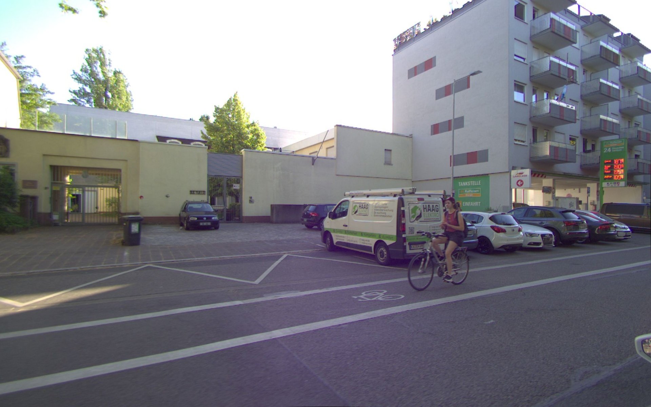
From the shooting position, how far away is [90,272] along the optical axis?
8.34 m

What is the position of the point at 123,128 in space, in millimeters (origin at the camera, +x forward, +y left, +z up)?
(46769, 28685, 10481)

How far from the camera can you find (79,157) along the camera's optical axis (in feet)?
61.8

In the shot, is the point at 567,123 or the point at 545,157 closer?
the point at 545,157

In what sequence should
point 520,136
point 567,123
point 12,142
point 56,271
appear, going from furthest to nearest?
point 567,123 > point 520,136 > point 12,142 > point 56,271

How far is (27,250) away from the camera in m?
11.0

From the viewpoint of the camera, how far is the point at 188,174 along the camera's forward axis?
71.0 feet

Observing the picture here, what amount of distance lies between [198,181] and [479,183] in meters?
20.0

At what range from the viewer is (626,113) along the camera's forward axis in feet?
109

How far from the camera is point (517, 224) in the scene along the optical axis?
39.9 feet

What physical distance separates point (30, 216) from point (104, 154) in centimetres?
467

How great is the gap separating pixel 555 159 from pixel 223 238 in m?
25.8

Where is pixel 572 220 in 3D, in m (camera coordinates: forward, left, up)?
(14.00, -10.25, -0.61)

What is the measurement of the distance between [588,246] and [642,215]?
44.1ft

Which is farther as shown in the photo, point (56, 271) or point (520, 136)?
point (520, 136)

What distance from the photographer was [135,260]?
9.86 metres

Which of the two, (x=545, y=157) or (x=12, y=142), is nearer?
(x=12, y=142)

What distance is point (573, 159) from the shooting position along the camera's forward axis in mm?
27765

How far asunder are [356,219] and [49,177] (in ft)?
60.1

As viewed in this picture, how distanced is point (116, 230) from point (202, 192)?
20.2 ft

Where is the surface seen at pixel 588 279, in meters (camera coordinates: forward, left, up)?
(6.99, -5.45, -1.49)

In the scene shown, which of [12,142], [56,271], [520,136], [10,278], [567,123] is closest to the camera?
[10,278]

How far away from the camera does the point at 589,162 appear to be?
28.3 metres
